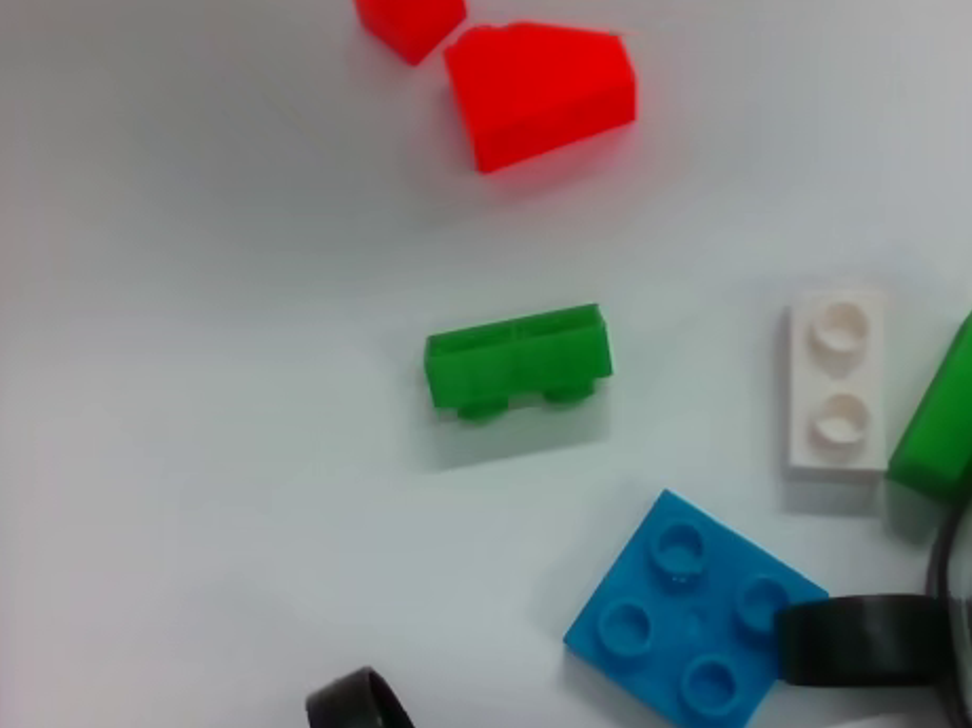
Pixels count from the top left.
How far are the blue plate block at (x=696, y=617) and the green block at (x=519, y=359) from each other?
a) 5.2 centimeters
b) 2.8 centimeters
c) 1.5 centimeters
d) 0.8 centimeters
a) 5.2 centimeters
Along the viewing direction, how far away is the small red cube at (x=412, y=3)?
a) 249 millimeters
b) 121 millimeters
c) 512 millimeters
a) 249 millimeters
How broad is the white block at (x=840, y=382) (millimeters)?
15 millimeters
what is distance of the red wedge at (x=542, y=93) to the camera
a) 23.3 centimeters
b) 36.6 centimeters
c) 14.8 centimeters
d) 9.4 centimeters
a) 23.3 centimeters
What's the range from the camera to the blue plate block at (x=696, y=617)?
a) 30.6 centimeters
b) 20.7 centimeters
b) 20.7 centimeters
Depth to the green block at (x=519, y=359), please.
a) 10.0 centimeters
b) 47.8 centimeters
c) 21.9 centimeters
c) 21.9 centimeters
